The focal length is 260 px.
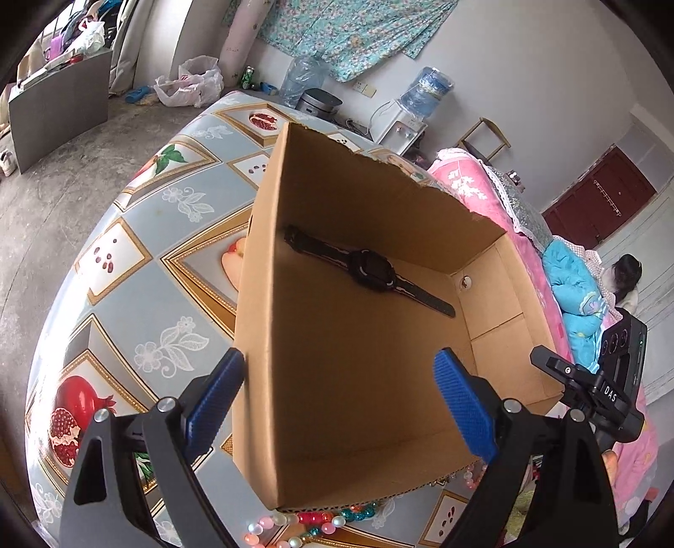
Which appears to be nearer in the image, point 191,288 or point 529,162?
point 191,288

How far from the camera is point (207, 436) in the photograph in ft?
0.218

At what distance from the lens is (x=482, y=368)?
0.952 ft

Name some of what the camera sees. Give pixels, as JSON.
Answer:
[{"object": "bead strings", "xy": [320, 521]}]

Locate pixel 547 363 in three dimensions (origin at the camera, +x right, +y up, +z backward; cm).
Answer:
(17.9, -6.8, -15.9)

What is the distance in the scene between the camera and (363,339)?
0.771 ft

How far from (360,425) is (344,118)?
206.9 centimetres

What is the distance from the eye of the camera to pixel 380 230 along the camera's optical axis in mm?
266

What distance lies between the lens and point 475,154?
5.590ft

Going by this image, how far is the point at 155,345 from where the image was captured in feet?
0.490

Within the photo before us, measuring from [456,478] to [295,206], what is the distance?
13.04 inches

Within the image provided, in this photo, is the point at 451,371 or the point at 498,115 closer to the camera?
the point at 451,371

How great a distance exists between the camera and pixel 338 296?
0.245 metres

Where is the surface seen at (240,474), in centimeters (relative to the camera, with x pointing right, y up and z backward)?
(-6.7, -13.2, -13.4)

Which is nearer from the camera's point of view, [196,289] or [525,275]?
[196,289]

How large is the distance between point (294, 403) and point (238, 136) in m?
0.342

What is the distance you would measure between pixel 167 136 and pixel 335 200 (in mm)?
1131

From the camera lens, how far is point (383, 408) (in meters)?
0.210
